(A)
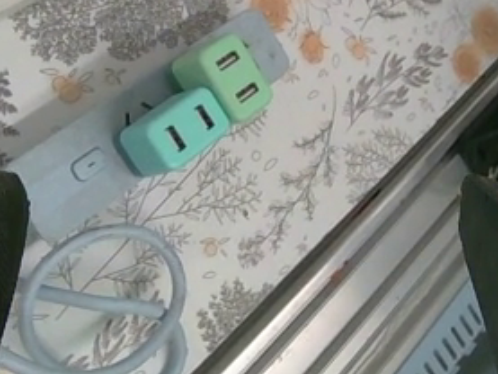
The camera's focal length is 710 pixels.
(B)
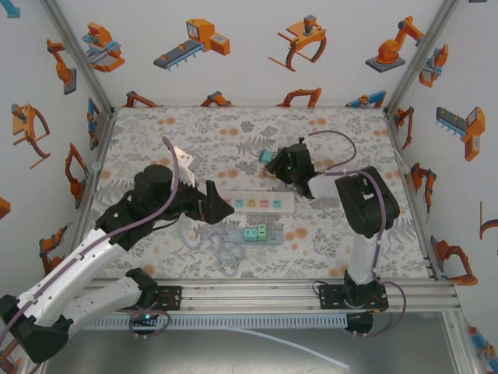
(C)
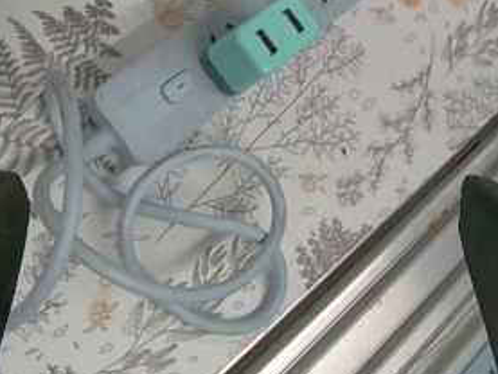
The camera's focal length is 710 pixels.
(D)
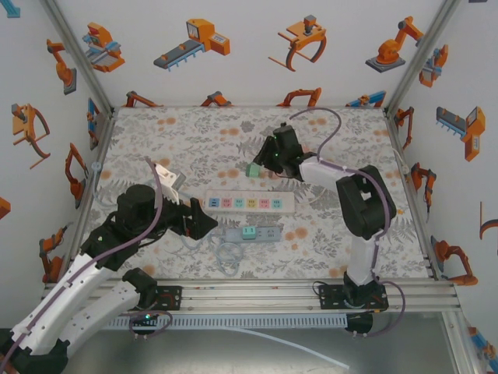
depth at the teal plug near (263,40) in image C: 30.7 centimetres.
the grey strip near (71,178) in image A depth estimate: 33.9 centimetres.
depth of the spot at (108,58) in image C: 34.8 centimetres.
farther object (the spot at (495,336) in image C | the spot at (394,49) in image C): The spot at (394,49) in image C.
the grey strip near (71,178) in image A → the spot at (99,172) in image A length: 1.5 centimetres.
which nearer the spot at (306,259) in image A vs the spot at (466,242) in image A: The spot at (466,242) in image A.
